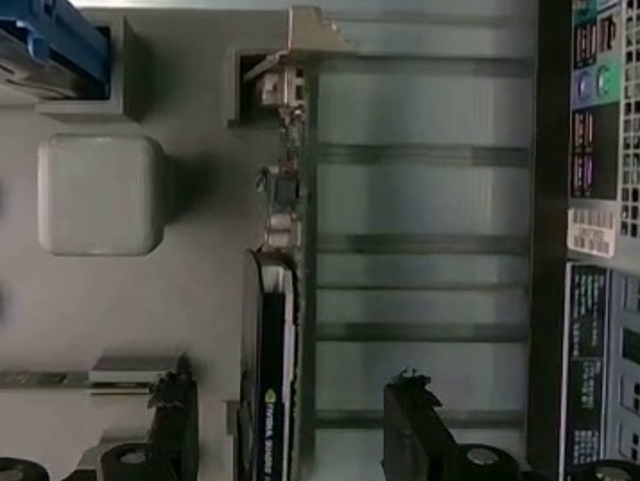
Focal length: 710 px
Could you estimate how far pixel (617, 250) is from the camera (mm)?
273 millimeters

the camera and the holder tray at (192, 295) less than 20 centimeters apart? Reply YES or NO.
NO

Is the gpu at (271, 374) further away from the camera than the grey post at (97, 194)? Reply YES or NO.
YES

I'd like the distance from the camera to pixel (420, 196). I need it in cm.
31.8 centimeters

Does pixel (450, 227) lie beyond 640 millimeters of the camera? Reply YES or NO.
NO

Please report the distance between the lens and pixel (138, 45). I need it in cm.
28.4 centimeters

